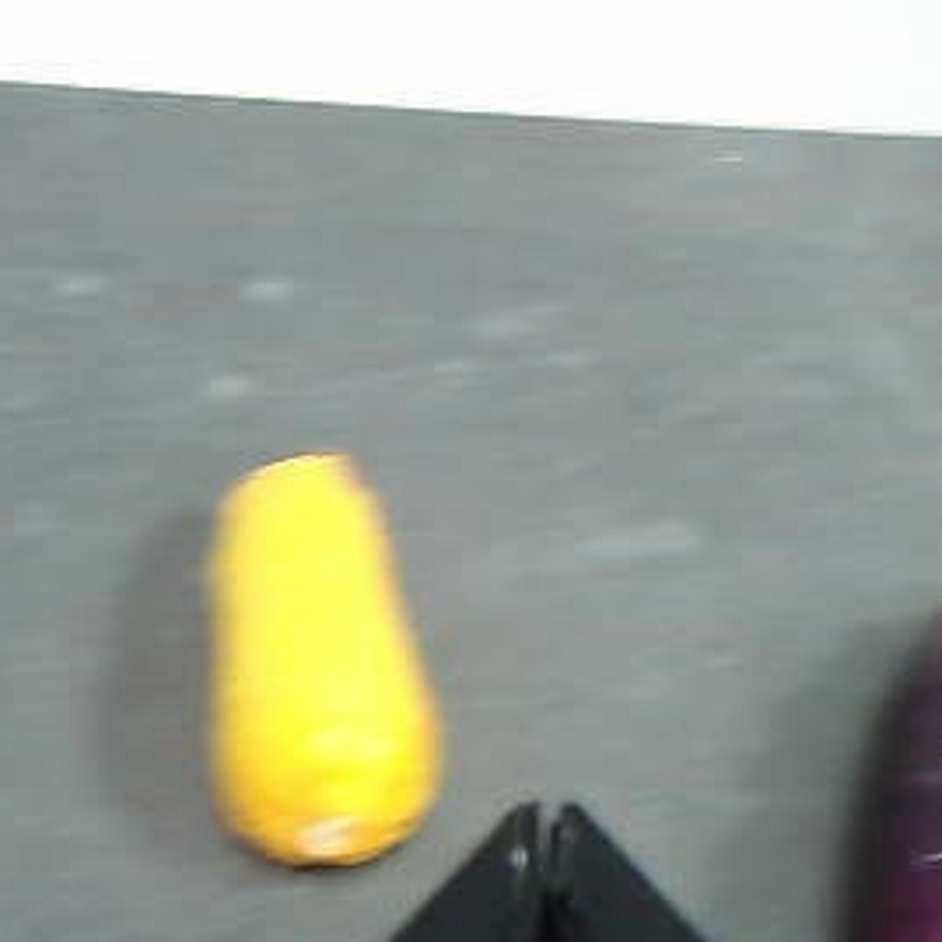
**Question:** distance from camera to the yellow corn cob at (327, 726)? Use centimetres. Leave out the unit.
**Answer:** 32.2

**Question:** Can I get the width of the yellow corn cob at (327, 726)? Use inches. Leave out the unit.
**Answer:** 1.7

